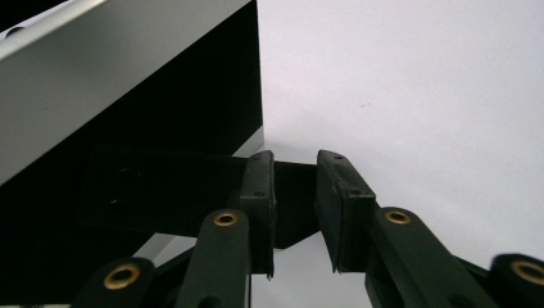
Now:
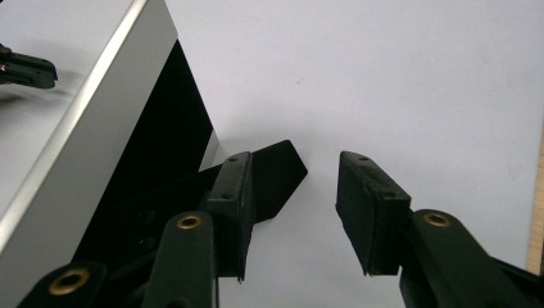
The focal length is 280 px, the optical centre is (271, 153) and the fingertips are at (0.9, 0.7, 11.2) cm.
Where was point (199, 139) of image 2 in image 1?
[241, 128]
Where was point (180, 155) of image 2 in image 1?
[210, 133]
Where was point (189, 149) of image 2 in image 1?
[223, 131]
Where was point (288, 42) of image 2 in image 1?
[362, 64]
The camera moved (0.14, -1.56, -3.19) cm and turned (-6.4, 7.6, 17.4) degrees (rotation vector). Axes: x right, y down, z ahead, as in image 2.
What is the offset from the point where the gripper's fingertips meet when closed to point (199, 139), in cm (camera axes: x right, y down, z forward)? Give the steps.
Same point in image 1: (241, 128)
Lens distortion: small
With the camera's turn undone = (241, 128) rotated by (6.4, -7.6, -17.4) degrees = (191, 112)
Disparity in y = 112 - 139 = -27 px
Pixels from centre = 112 - 153 = -41 px
Depth = (focal length * move down - pixels from centre * move ahead) / disparity = (280 * (-1.56) - (-41) * (-3.19)) / (-27) = (-436.8 - 130.79) / (-27) = -567.59 / (-27) = 21.0 cm
Right of the camera = (x - centre x) * depth / focal length = (199 - 271) * 21.0 / 280 = -5.4 cm
Down from the camera = (y - centre y) * depth / focal length = (139 - 153) * 21.0 / 280 = -1.1 cm
From the fingertips = (right, down, depth) - fingertips = (-5.4, -1.1, 21.0) - (0.9, 0.7, 11.2) = (-6.3, -1.8, 9.8) cm
Between the fingers? no
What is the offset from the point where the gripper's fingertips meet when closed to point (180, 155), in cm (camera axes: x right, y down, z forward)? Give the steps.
Same point in image 1: (210, 133)
Lens distortion: small
With the camera's turn undone = (210, 133) rotated by (6.4, -7.6, -17.4) degrees = (161, 126)
Disparity in y = 126 - 155 = -29 px
Pixels from centre = 126 - 153 = -27 px
Depth = (focal length * move down - pixels from centre * move ahead) / disparity = (280 * (-1.56) - (-27) * (-3.19)) / (-29) = (-436.8 - 86.13) / (-29) = -522.93 / (-29) = 18.0 cm
Right of the camera = (x - centre x) * depth / focal length = (180 - 271) * 18.0 / 280 = -5.8 cm
Down from the camera = (y - centre y) * depth / focal length = (155 - 153) * 18.0 / 280 = 0.1 cm
From the fingertips = (right, down, depth) - fingertips = (-5.8, 0.1, 18.0) - (0.9, 0.7, 11.2) = (-6.7, -0.6, 6.8) cm
Between the fingers? no
